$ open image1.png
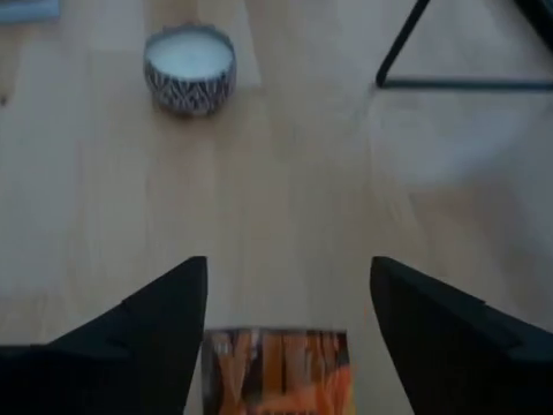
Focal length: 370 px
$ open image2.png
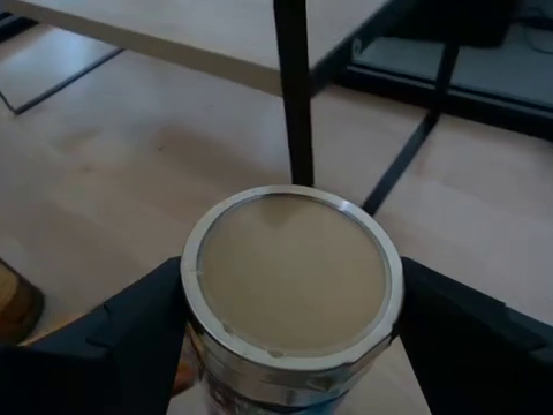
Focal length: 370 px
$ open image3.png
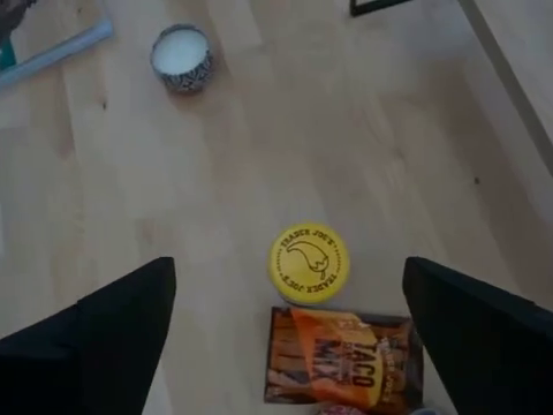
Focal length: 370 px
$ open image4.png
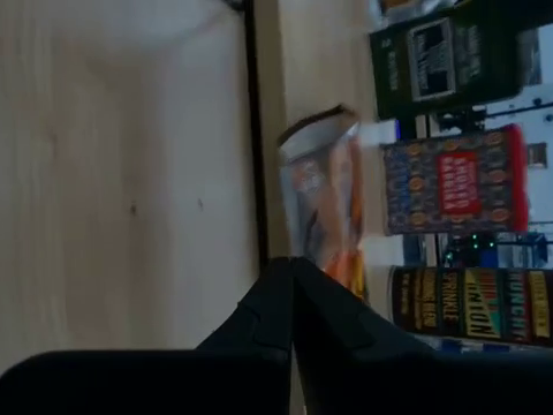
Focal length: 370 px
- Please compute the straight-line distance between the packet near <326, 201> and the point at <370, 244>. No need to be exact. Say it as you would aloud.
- eleven centimetres
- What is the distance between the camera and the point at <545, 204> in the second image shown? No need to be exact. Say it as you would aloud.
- twenty-seven centimetres
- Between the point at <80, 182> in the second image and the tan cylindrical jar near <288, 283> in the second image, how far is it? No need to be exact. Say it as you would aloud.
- thirty centimetres
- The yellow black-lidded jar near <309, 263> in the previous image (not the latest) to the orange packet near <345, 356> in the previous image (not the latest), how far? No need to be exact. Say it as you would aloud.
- twelve centimetres
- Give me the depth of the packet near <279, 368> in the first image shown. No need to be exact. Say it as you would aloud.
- seventeen centimetres
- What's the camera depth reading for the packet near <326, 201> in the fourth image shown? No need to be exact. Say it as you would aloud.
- thirteen centimetres
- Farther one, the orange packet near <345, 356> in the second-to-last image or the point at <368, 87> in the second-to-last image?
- the point at <368, 87> in the second-to-last image
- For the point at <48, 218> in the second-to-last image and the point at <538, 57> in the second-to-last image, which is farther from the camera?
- the point at <48, 218> in the second-to-last image
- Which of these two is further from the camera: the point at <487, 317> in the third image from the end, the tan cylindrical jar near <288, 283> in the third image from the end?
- the tan cylindrical jar near <288, 283> in the third image from the end
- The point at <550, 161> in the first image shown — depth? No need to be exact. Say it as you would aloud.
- thirty centimetres
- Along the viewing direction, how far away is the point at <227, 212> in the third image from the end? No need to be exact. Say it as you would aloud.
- eleven centimetres
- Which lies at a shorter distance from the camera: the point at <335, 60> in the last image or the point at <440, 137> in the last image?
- the point at <335, 60> in the last image
